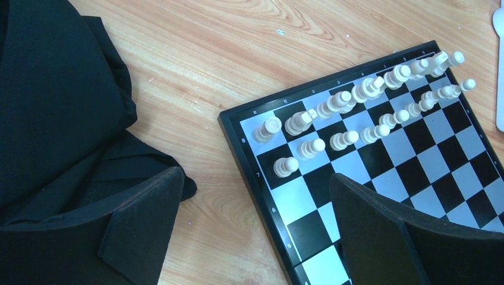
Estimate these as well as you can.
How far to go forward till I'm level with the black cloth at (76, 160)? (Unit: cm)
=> 1.7 centimeters.
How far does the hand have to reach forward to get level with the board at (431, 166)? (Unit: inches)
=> 2.9 inches.
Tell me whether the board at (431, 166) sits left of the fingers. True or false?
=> False.
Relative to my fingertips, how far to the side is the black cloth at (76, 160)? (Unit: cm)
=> Left: 11.9 centimeters.
